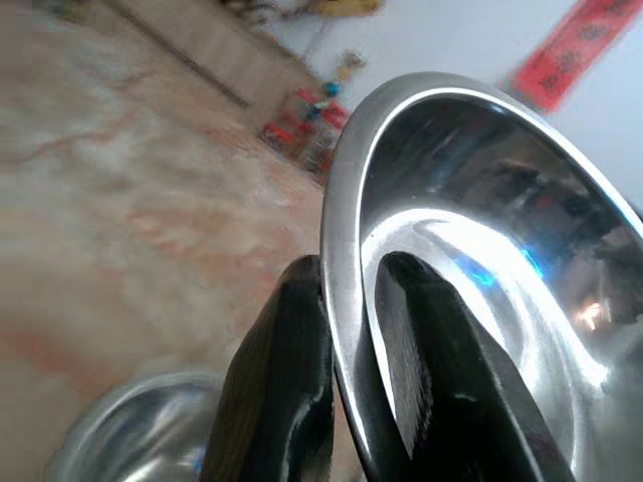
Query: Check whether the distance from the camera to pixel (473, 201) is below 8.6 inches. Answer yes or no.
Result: yes
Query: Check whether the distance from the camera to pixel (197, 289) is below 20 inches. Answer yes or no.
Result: yes
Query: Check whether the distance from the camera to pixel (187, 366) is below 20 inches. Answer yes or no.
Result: yes
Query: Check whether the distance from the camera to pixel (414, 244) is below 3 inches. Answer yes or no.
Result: no
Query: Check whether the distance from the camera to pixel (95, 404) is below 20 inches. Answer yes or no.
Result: yes
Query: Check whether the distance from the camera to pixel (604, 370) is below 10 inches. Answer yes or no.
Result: yes
